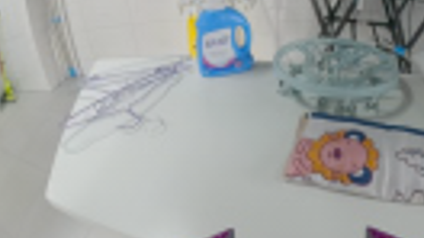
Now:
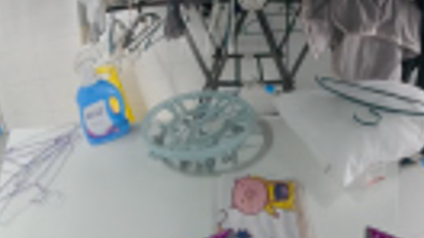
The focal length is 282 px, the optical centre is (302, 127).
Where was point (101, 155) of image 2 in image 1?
[217, 87]
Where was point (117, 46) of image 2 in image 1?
out of view
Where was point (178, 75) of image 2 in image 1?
[284, 33]
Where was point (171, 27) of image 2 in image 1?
out of view
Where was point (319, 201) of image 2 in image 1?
out of view
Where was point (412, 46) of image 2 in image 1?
out of view
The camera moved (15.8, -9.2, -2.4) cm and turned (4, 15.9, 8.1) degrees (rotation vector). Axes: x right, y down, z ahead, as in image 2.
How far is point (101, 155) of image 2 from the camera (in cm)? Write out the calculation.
Same point in image 1: (217, 87)
Lens distortion: too large to triangulate
Depth by eye ≈ 64.0 cm
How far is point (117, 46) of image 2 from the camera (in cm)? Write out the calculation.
Same point in image 1: out of view, so can't triangulate
Depth by eye ≈ 98.6 cm
